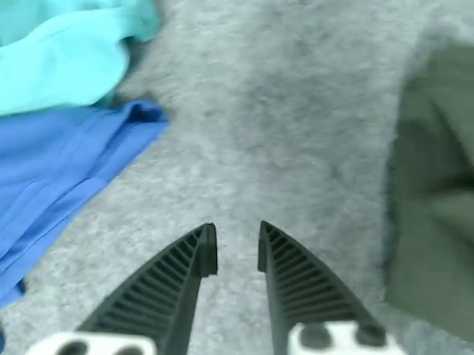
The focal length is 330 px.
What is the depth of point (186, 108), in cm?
20.0
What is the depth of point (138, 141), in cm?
17.9
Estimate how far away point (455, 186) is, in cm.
18.4
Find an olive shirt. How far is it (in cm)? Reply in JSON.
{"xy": [437, 186], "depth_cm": 18.8}
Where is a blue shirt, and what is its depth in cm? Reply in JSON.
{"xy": [52, 178], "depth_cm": 17.6}
